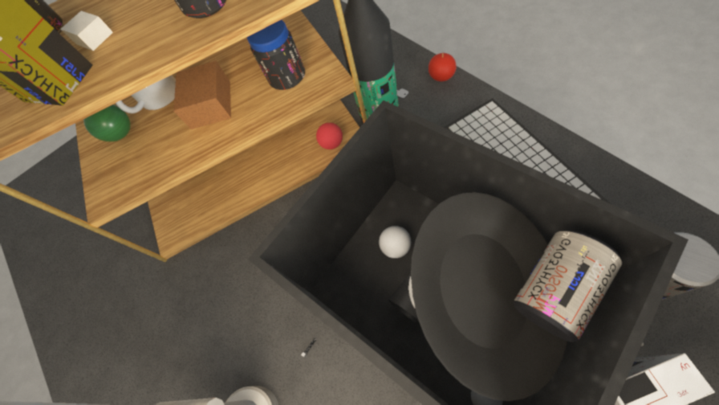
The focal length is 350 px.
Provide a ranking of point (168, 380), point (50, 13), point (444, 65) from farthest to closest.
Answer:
point (444, 65)
point (168, 380)
point (50, 13)

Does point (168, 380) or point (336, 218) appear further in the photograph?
point (168, 380)

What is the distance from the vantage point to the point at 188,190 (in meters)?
0.776

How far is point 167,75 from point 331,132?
0.333 metres

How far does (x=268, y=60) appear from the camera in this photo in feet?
1.815

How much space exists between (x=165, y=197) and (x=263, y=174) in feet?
0.755

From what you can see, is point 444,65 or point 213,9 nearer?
point 213,9

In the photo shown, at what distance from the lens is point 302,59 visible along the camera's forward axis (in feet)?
2.114

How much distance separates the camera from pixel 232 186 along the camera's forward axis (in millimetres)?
762

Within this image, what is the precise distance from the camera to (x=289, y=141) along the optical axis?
0.790m

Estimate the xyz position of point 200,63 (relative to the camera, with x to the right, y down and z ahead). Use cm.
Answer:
(-31.5, -27.4, 69.0)

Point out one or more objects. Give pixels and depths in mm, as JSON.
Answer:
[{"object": "block", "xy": [87, 30], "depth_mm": 451}, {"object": "ball", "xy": [395, 242], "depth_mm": 595}, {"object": "box", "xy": [202, 95], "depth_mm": 574}]

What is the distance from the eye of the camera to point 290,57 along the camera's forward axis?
1.856 ft

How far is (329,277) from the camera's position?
0.644 m

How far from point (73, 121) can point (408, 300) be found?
50.3 cm

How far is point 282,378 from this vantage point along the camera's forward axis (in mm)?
584

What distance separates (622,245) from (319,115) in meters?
0.618

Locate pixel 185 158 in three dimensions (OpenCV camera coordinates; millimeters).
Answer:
(-292, -74, 586)
